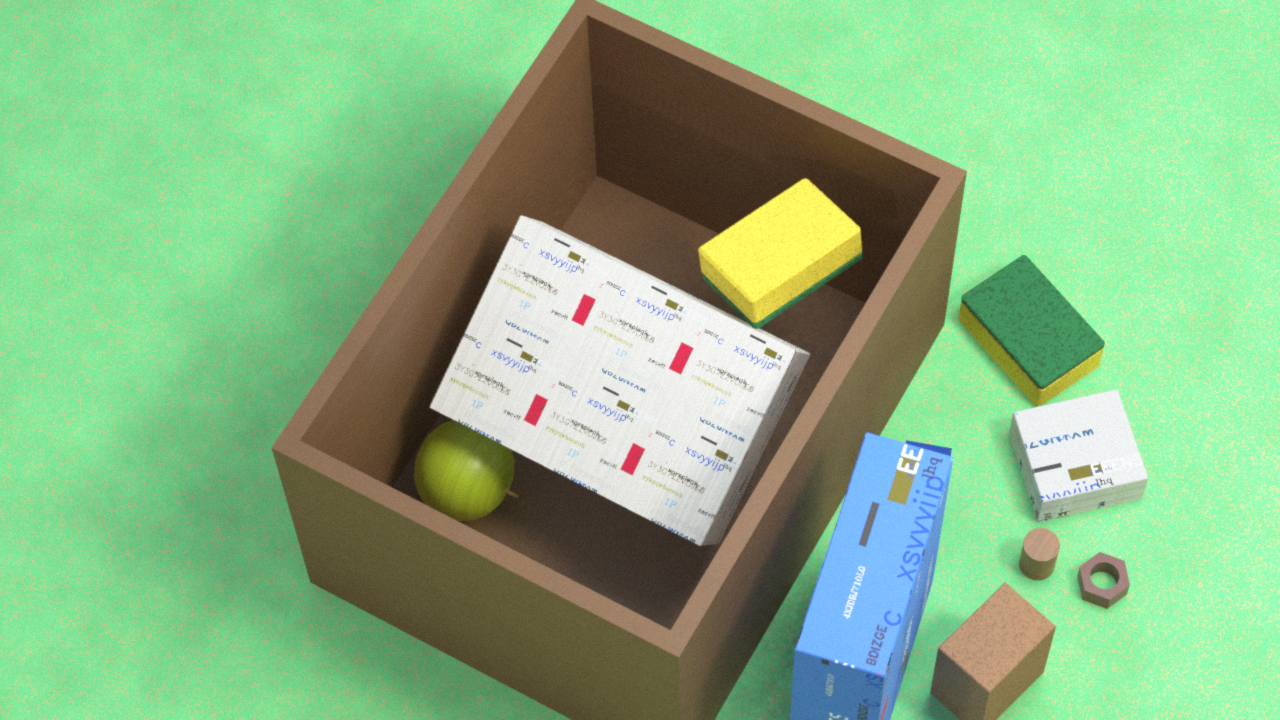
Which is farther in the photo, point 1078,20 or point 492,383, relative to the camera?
point 1078,20

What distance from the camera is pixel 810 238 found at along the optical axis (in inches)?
81.71

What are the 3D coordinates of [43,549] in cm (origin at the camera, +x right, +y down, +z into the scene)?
(-42.5, 13.5, 218.4)

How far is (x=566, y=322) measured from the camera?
2.088 m

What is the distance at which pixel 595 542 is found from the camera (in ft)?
7.138

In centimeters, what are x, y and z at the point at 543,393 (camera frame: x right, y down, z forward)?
(-6.6, 2.3, 209.0)

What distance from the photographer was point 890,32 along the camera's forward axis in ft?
7.784

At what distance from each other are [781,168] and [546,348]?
8.58 inches

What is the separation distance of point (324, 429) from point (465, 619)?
0.538 feet

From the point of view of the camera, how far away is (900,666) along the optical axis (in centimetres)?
205.2

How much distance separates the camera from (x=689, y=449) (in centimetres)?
206.5

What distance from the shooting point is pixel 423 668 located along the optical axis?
2.137 metres

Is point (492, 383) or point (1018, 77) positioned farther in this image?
point (1018, 77)

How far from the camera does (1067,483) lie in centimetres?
215.4

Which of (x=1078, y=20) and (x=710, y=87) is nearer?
(x=710, y=87)

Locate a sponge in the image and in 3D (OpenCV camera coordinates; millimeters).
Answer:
(1031,330), at (282, -21, 2211)

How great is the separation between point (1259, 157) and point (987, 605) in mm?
470

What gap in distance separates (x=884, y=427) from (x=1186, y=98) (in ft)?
1.206
